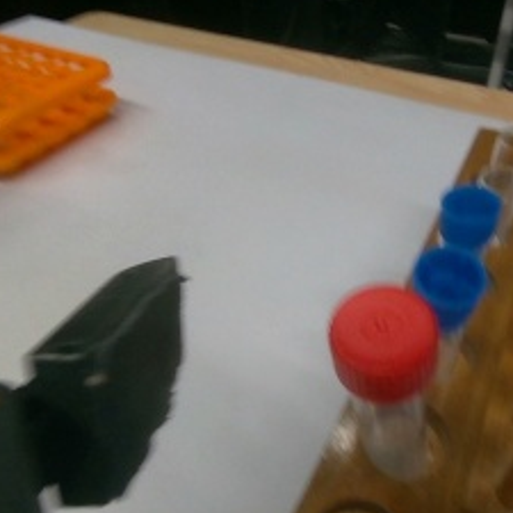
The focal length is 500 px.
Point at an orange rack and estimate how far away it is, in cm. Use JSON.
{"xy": [49, 96], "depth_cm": 36.3}
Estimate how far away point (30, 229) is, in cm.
32.3
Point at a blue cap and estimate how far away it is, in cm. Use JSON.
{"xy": [448, 272], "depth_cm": 11.3}
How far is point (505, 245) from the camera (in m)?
0.174
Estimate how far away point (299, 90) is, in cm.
45.5
